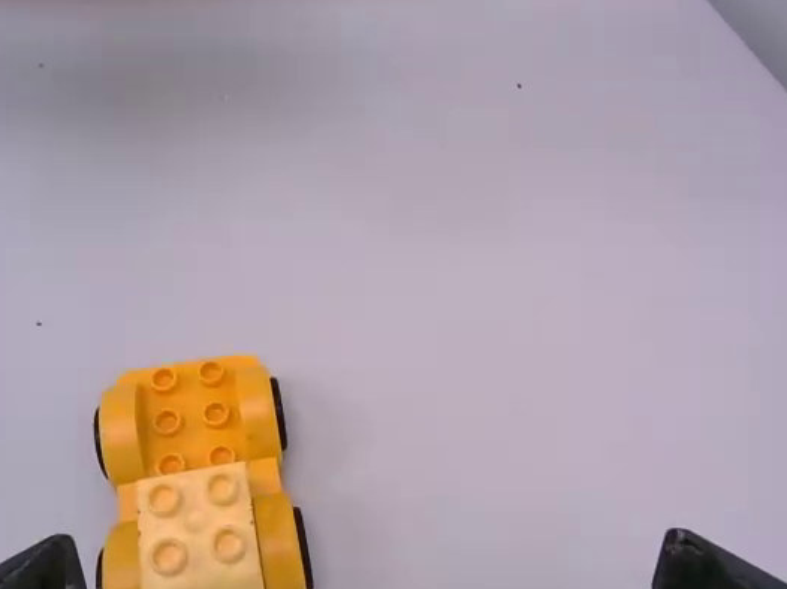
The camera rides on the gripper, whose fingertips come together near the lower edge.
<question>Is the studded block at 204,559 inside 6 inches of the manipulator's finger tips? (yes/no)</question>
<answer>Yes</answer>
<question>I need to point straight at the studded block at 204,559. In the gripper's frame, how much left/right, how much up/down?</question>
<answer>Left: 1.8 inches and down: 1.8 inches</answer>
